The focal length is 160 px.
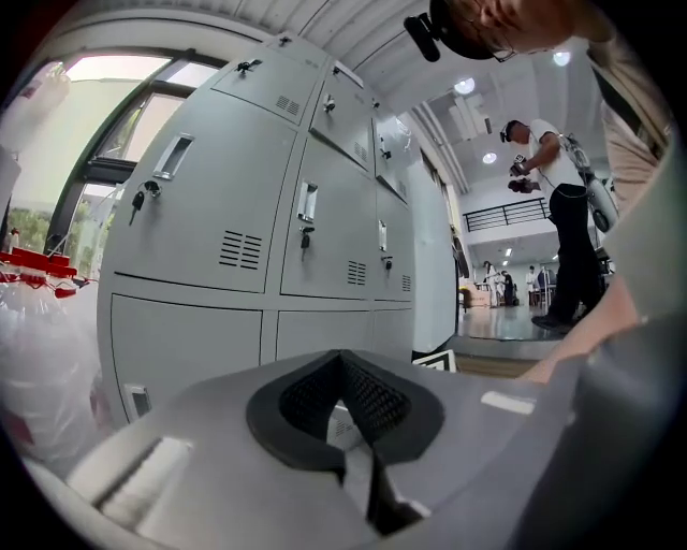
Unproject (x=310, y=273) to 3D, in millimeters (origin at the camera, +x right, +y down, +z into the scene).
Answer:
(-68, 1, 344)

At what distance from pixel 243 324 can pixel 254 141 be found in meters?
0.377

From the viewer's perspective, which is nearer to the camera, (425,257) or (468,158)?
(425,257)

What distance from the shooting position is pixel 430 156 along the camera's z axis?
3.940 meters

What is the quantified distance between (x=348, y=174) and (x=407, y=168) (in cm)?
57.6

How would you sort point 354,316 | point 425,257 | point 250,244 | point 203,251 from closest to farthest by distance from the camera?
point 203,251 < point 250,244 < point 354,316 < point 425,257

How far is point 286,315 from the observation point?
301 mm

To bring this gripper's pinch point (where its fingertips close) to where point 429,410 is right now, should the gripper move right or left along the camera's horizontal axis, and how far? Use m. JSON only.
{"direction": "right", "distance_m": 0.022}

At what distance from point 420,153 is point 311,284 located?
1.563 meters

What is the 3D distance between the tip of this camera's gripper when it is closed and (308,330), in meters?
0.243

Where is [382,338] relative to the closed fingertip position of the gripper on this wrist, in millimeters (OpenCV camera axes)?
(122, 160, 384)

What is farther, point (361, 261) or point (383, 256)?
point (383, 256)

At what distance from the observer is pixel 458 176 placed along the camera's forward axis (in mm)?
4687

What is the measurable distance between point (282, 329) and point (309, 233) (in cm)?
20.8

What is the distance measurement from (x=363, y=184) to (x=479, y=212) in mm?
7314

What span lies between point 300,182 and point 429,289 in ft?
2.094

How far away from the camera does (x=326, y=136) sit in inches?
15.28

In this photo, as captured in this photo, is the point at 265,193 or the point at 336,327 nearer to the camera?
the point at 265,193

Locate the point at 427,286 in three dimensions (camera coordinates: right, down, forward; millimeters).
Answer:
(374, 59, 660)

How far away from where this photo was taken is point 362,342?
0.431m

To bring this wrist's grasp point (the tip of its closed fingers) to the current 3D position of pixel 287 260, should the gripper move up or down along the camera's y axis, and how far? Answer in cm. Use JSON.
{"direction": "up", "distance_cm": 7.8}

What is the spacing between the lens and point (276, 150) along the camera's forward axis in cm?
30.2

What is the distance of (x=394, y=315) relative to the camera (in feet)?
1.794

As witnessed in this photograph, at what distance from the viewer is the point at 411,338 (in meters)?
0.631

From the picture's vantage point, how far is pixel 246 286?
0.257 metres

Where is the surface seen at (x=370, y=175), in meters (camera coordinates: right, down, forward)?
(0.102, -0.348, 0.525)

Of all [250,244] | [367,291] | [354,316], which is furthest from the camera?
[367,291]
